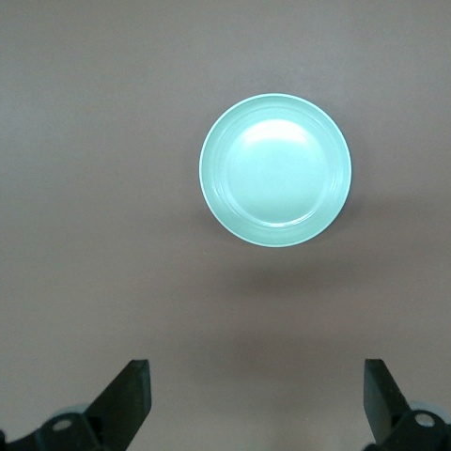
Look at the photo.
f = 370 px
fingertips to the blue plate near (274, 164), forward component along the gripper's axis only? 33.5 cm.
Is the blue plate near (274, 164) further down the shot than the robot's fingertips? No.
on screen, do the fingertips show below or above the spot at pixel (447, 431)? Above.
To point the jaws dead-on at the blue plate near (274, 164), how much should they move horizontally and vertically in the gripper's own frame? 0.1 cm to the right, then 12.0 cm up.
